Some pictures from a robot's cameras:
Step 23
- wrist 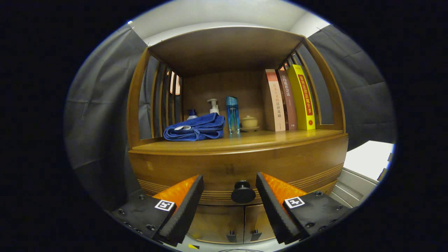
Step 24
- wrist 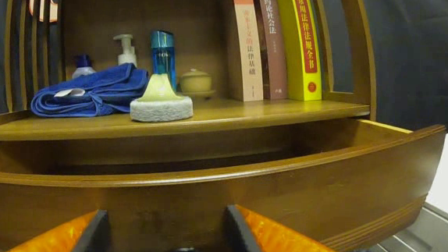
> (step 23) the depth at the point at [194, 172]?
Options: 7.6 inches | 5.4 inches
7.6 inches
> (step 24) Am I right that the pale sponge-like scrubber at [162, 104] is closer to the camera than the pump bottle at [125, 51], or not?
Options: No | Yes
Yes
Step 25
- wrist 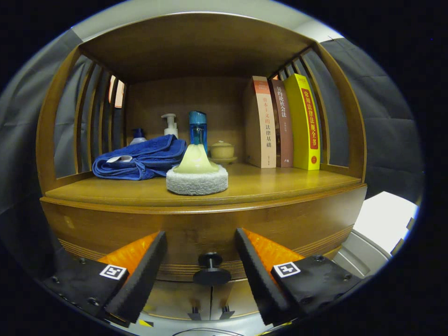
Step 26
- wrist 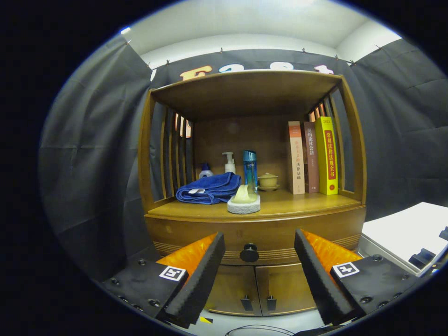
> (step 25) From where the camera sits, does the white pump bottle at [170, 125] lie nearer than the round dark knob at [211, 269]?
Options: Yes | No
No
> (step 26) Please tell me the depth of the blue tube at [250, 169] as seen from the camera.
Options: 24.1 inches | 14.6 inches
24.1 inches
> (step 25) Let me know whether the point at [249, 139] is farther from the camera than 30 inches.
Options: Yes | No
No
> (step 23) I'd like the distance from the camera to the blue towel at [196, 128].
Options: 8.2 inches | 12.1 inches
12.1 inches
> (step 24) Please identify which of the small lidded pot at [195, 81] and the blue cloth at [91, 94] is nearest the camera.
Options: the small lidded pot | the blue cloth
the blue cloth
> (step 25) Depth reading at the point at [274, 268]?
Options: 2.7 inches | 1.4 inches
2.7 inches
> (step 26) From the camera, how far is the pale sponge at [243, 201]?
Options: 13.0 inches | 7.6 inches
13.0 inches
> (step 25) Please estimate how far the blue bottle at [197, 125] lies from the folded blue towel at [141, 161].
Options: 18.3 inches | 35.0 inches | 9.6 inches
9.6 inches
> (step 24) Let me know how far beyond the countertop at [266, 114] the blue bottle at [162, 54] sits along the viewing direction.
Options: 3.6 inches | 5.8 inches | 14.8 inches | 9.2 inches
9.2 inches
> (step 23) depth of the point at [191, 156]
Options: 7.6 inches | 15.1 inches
7.6 inches
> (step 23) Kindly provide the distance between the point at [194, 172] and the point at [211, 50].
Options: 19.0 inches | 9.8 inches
19.0 inches
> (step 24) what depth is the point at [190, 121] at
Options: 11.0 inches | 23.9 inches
11.0 inches
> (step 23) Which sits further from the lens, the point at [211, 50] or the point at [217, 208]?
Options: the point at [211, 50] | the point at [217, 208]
the point at [211, 50]
